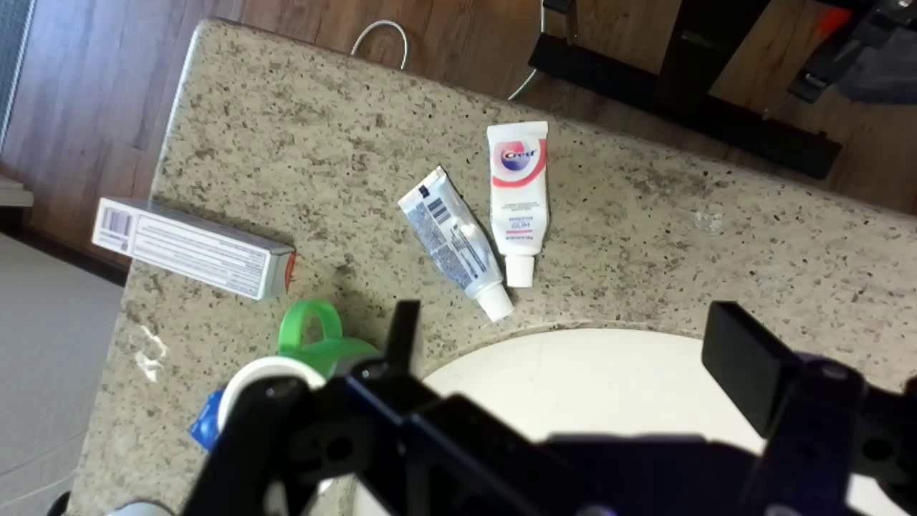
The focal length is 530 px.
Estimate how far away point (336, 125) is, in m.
0.354
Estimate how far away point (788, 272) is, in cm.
29.1
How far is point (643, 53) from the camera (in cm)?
107.7
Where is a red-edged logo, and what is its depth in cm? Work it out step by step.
Position in the image: (517, 159)
Endpoints: (493, 163), (544, 163)
Size in pixels = 544 - 493 = 51 px
Physical size ~ 3.1 cm
Distance = focal length * physical size / size in pixels = 530 * 3.1 / 51 = 32.2 cm
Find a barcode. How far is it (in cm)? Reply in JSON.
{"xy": [438, 211], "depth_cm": 33.3}
